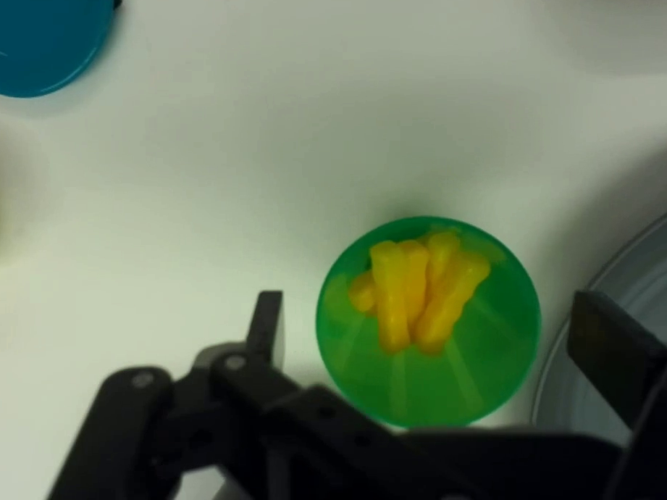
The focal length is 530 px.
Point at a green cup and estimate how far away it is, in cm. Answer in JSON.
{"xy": [497, 347], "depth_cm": 19.9}
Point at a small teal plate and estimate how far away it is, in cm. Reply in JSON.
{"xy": [26, 29], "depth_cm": 25.8}
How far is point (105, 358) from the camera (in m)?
0.288
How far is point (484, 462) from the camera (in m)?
0.088
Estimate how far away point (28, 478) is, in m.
0.306
